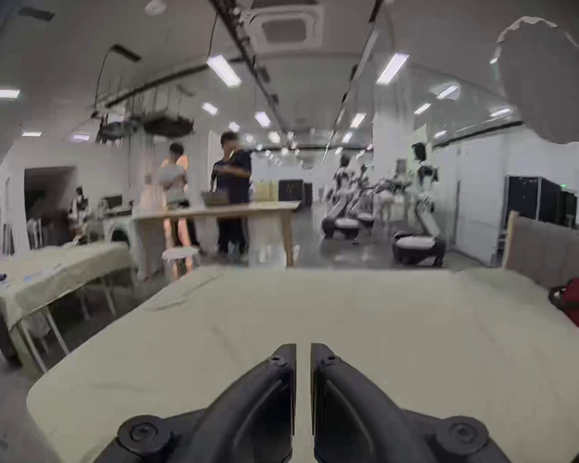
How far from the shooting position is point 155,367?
42.1 cm

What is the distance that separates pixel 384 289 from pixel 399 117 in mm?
6105

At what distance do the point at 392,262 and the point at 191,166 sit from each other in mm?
6554

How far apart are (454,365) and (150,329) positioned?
36.10 inches

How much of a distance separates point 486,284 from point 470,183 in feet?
8.48

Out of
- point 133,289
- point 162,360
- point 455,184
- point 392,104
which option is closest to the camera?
point 162,360

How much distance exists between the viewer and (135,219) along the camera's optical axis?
200.5 cm

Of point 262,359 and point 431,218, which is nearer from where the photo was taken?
point 262,359

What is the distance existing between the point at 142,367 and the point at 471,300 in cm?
119.9

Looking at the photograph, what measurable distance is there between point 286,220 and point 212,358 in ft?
5.00

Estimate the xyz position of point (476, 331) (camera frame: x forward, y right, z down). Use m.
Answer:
(0.470, 0.600, 0.310)

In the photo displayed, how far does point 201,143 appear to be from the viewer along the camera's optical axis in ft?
21.09

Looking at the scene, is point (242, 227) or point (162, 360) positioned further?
point (242, 227)

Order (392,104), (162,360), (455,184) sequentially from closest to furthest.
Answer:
1. (162,360)
2. (455,184)
3. (392,104)

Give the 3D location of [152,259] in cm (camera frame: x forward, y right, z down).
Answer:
(228.2, -165.0, 30.0)

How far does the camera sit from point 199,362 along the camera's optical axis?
0.46 meters

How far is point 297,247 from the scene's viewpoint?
3.62 meters

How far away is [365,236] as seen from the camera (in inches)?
160.28

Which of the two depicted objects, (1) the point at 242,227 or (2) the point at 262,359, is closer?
(2) the point at 262,359

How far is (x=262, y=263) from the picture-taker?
2855 mm

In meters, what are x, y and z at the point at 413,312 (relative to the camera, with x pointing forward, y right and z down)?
(0.649, 0.440, 0.283)

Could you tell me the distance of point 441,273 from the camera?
98.8cm

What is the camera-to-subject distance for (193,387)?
1.231 feet
